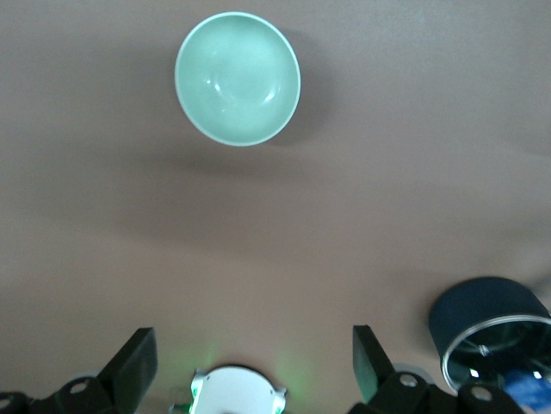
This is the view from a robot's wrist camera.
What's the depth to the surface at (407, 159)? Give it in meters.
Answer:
0.422
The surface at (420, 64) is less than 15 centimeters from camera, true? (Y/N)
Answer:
N.
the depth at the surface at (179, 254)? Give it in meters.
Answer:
0.532
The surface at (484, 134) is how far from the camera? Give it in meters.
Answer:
0.397
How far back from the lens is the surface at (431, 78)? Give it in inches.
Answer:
14.8
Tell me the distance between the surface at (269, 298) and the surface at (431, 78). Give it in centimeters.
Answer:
39.4
